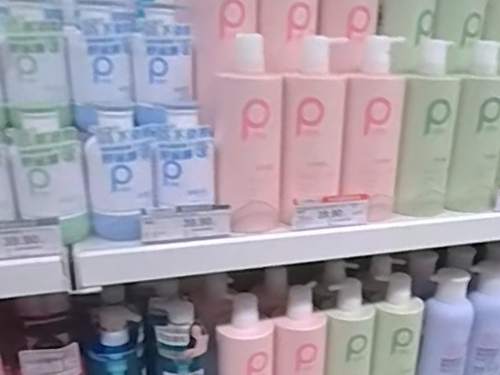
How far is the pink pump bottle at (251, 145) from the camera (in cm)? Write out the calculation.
Edge pixels: (247, 33), (247, 233)
Real size ≈ 23.1 cm
Apparent size = 233 - 33 = 200 px
Focal length ≈ 570 px
Distance from the camera = focal length * real size / apparent size = 570 * 23.1 / 200 = 65.8 cm
